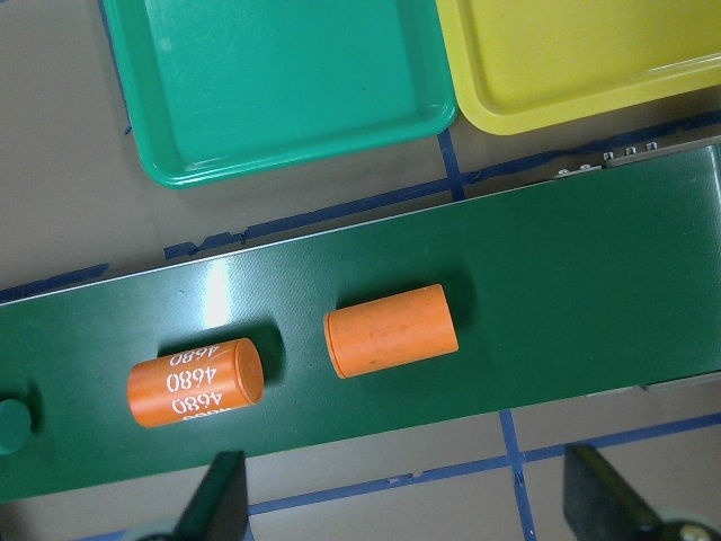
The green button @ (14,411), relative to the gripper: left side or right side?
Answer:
Left!
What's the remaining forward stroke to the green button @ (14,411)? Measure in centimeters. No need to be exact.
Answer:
Approximately 22 centimeters.
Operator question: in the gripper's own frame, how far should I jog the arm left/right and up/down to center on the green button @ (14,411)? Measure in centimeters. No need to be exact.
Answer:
Left 27 centimeters / down 7 centimeters.
